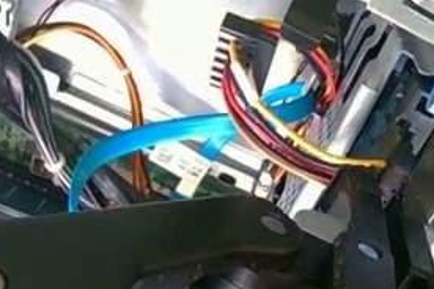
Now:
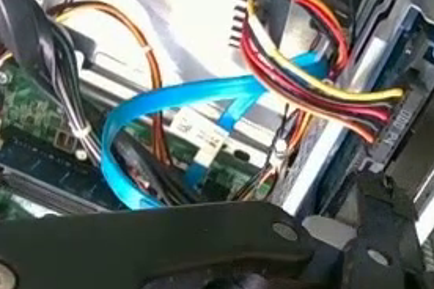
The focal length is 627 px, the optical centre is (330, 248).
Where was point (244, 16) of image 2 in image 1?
[226, 59]
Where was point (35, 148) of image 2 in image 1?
[10, 173]
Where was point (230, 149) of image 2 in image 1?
[215, 173]
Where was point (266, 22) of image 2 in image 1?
[249, 65]
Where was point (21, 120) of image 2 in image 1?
out of view
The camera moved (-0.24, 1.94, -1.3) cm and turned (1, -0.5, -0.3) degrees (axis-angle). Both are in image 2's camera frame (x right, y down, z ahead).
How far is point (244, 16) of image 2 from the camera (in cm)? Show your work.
Match in image 1: (226, 59)
Lens distortion: small
Corrected for the turn = (226, 59) rotated by (-1, 0.5, 0.3) degrees = (233, 71)
Disparity in y = 71 - 16 = 55 px
Pixels from centre = 71 - 248 = -177 px
Depth = (focal length * move down - pixels from centre * move ahead) / disparity = (627 * 1.94 - (-177) * (-1.3)) / 55 = (1216.38 - 230.1) / 55 = 986.28 / 55 = 17.9 cm
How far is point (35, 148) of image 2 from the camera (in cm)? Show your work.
Match in image 1: (10, 173)
Lens distortion: small
Corrected for the turn = (10, 173) rotated by (-1, 0.5, 0.3) degrees = (18, 183)
Disparity in y = 183 - 148 = 35 px
Pixels from centre = 183 - 248 = -65 px
Depth = (focal length * move down - pixels from centre * move ahead) / disparity = (627 * 1.94 - (-65) * (-1.3)) / 35 = (1216.38 - 84.5) / 35 = 1131.88 / 35 = 32.3 cm
